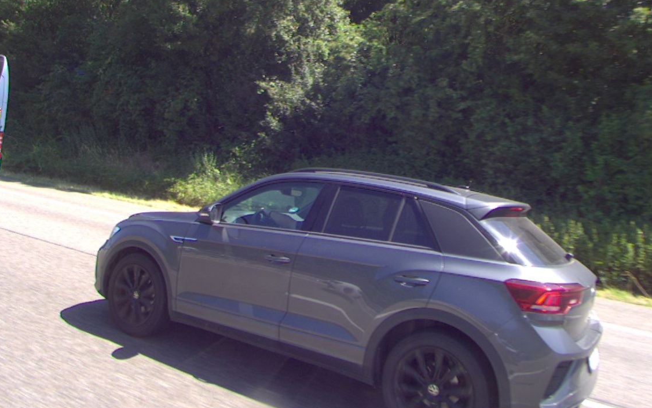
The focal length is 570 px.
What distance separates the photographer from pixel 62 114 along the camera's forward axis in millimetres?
25139

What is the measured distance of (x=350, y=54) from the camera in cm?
1890

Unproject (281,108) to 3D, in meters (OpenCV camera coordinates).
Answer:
(-1.57, -3.25, 20.12)

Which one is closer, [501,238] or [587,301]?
[587,301]

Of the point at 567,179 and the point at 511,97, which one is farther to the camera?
the point at 511,97

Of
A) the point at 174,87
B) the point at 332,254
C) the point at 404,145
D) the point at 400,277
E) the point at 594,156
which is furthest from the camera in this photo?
the point at 174,87

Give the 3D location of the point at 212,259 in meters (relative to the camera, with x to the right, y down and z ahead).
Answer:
(-0.85, 0.40, 4.24)

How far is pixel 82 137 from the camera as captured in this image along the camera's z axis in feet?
80.0

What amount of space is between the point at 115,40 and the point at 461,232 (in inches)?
925

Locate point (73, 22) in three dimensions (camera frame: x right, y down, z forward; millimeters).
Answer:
(-11607, -7993, 25686)

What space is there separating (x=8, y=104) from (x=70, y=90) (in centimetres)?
1270

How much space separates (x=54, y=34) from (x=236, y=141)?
41.0 feet

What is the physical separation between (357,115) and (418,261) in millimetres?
15363

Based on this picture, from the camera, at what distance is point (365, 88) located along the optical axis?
18.0m

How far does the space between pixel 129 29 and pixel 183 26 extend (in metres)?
4.30

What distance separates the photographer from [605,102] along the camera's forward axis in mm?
15390

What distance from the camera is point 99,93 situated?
24257 mm

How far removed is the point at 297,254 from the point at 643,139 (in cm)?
1262

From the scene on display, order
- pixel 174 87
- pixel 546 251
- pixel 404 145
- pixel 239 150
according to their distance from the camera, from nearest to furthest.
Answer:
pixel 546 251 → pixel 404 145 → pixel 239 150 → pixel 174 87

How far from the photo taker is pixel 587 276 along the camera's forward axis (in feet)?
10.3

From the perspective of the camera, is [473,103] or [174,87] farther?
[174,87]

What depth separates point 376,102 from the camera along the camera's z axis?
18613 mm

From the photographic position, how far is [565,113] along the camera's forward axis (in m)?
16.0
